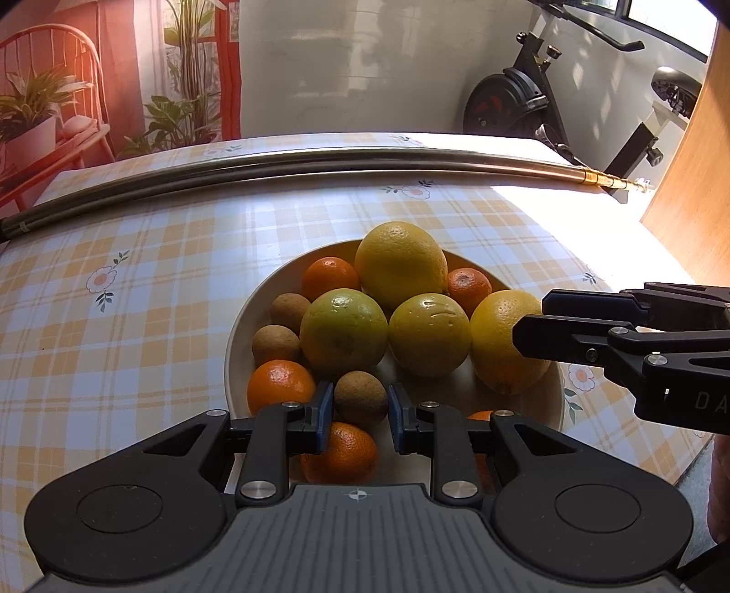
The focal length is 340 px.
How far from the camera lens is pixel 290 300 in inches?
7.76

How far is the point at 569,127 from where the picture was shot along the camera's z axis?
3.457 feet

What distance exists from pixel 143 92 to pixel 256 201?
742mm

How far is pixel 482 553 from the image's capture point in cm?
4.2

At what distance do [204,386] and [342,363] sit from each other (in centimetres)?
8.7

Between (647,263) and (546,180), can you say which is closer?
(647,263)

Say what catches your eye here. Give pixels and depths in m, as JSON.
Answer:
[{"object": "brown kiwi-like fruit", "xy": [360, 397], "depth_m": 0.142}, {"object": "white bowl", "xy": [237, 337], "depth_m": 0.179}]

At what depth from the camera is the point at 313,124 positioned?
1302 mm

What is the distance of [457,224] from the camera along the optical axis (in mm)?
317

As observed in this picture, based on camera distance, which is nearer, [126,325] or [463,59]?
[126,325]

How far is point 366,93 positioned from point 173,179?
4.112 feet

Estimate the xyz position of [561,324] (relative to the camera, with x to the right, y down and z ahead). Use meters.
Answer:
(0.081, 0.006, 0.118)

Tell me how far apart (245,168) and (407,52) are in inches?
50.32

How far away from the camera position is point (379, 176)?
0.36m

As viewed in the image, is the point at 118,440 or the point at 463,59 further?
the point at 463,59

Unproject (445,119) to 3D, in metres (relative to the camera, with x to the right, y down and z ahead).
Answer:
(0.413, -0.900, 1.416)

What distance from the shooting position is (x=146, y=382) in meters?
0.18

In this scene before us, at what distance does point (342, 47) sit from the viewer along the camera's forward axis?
41.86 inches
